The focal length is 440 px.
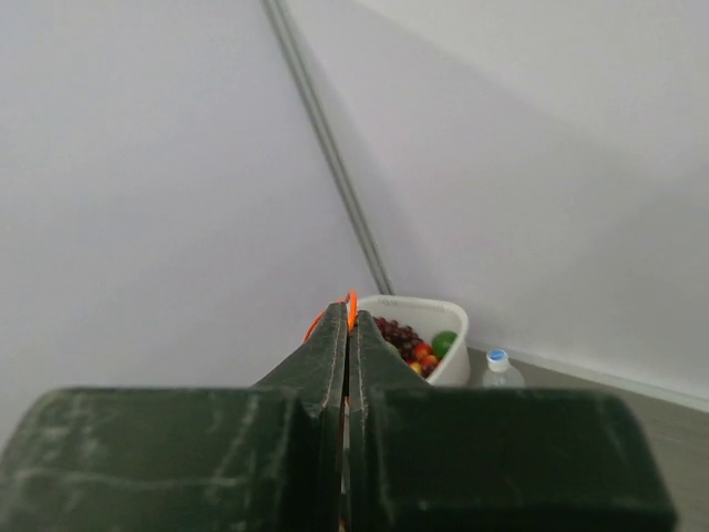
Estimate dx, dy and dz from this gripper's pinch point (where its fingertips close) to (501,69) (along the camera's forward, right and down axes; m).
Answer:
(0.502, 0.222, -0.315)

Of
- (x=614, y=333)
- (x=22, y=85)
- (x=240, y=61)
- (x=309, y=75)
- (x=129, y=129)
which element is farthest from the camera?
(x=309, y=75)

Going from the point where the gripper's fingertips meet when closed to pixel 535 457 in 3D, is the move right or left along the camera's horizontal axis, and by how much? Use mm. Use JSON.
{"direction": "right", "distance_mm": 16}

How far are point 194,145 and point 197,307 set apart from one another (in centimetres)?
30.1

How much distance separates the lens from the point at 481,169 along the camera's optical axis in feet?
2.516

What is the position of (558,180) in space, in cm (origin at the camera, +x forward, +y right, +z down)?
(68.2, 32.0, -13.5)

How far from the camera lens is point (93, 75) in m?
0.672

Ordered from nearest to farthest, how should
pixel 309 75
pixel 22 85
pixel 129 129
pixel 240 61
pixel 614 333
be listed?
1. pixel 22 85
2. pixel 129 129
3. pixel 614 333
4. pixel 240 61
5. pixel 309 75

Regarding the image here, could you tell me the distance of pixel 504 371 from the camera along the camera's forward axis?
26.03 inches

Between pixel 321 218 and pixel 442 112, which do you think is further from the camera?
pixel 321 218

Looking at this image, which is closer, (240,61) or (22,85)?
(22,85)

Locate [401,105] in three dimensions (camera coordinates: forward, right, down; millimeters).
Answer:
(810, 85, -299)

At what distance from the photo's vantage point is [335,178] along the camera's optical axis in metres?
1.008

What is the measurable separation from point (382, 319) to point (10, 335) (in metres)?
0.707

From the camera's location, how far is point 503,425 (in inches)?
1.31

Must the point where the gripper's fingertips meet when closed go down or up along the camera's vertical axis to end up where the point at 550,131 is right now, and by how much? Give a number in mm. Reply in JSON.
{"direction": "up", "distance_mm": 220}

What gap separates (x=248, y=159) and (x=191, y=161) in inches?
4.63

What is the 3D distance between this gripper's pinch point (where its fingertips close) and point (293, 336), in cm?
85.4

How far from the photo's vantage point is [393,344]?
39.04 inches

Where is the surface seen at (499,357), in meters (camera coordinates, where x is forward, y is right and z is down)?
(0.662, 0.218, 0.141)

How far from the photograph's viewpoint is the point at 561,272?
769 millimetres

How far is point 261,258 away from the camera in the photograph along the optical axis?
907 millimetres

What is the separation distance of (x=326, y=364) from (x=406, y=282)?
1010 millimetres

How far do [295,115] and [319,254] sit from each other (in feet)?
1.011

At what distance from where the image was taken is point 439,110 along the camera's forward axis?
76.1 cm

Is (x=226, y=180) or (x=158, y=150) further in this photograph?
(x=226, y=180)
